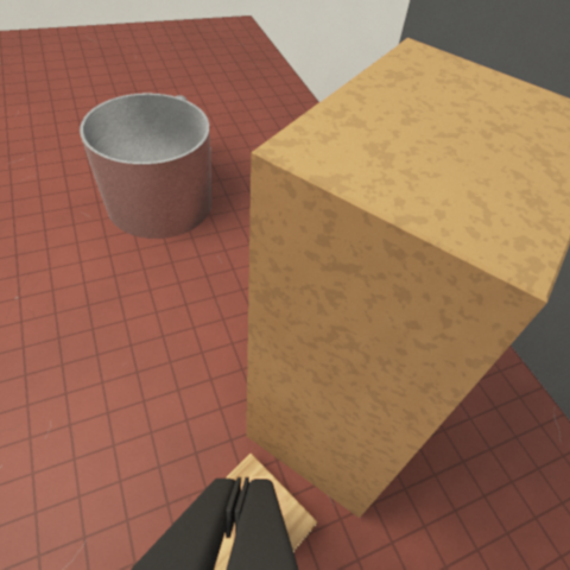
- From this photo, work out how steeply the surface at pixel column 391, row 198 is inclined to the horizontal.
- 0°
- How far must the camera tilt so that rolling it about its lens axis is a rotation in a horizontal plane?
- 39°
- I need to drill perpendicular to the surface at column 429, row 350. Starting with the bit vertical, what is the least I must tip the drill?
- 90°
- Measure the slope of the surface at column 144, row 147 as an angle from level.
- 88°
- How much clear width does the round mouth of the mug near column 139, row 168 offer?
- 86 millimeters
